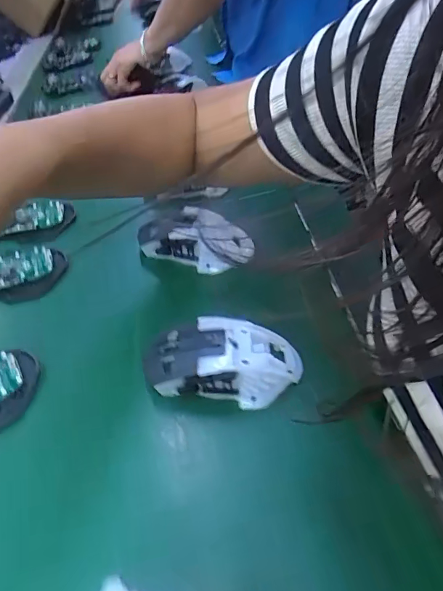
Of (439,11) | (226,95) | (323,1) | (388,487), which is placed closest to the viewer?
(439,11)

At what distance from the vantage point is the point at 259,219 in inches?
19.14

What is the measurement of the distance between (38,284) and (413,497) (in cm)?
35.4

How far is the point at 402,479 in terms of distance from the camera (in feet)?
1.020

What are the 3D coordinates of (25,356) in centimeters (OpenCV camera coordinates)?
(-16.2, 5.0, 34.9)

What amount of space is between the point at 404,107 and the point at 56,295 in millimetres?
335

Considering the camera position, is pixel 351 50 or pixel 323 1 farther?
pixel 323 1

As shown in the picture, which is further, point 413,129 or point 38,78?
point 38,78

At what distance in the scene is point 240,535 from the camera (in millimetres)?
311

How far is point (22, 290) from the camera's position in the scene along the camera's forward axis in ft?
1.326

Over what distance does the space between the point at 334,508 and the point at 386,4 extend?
1.011 ft

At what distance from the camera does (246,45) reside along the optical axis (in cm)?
70.0

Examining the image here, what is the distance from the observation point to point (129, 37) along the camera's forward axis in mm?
1274

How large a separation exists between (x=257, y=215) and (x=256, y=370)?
0.222 metres

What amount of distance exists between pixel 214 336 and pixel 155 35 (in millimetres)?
509

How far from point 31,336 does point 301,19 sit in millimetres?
577

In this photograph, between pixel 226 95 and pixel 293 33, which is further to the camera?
pixel 293 33

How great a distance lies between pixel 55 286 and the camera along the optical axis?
0.420 m

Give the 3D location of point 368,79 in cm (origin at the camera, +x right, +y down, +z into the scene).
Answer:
(7.7, -11.5, 23.6)

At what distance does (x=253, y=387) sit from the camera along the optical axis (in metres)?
0.318

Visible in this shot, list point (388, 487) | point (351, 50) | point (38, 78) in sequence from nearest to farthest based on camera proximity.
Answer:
point (351, 50) < point (388, 487) < point (38, 78)

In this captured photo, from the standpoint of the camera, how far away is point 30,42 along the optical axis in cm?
102.2

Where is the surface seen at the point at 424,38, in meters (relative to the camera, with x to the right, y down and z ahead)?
(0.096, -0.123, 0.213)
